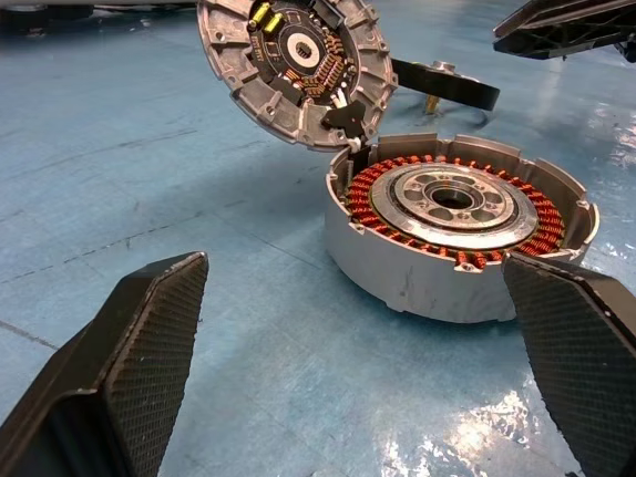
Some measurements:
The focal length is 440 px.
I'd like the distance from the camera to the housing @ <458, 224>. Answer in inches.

5.7in.

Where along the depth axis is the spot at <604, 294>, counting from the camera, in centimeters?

7.4cm.

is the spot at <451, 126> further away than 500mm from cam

No.

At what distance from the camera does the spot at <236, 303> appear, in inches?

5.9in.

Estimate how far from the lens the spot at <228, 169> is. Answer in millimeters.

230mm.

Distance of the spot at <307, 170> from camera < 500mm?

Yes.

